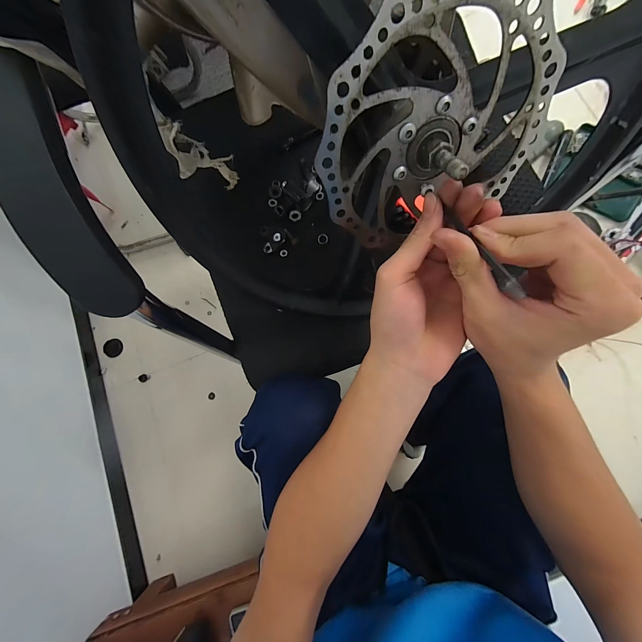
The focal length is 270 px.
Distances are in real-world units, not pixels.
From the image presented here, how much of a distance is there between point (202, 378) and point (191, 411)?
104mm

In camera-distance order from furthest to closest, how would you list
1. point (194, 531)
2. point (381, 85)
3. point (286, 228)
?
1. point (194, 531)
2. point (286, 228)
3. point (381, 85)

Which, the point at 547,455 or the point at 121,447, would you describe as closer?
the point at 547,455

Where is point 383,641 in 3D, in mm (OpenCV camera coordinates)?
(59, 304, 258)

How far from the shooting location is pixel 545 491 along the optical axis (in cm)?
23.0

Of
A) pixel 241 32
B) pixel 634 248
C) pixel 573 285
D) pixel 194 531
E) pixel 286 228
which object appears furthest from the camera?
pixel 194 531

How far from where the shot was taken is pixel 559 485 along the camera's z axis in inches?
8.54

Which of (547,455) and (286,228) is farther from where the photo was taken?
(286,228)

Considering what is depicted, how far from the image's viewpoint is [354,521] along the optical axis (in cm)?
23.1

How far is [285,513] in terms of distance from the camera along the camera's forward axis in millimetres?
250

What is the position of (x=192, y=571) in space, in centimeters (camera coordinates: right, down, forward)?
(-35.3, 68.8, 74.8)

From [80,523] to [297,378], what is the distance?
0.621 metres

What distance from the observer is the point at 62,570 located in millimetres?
521

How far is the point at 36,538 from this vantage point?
18.31 inches

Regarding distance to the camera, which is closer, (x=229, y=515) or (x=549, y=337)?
(x=549, y=337)

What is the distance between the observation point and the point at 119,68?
15.5cm

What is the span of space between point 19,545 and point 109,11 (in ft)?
2.302

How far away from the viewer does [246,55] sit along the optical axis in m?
0.221

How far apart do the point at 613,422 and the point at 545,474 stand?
793mm

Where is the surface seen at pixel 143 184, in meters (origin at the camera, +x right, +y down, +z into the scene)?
(-0.132, -0.102, 0.203)

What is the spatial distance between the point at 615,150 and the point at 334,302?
0.302m

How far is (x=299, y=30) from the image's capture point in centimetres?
16.7

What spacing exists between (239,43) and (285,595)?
0.439 m
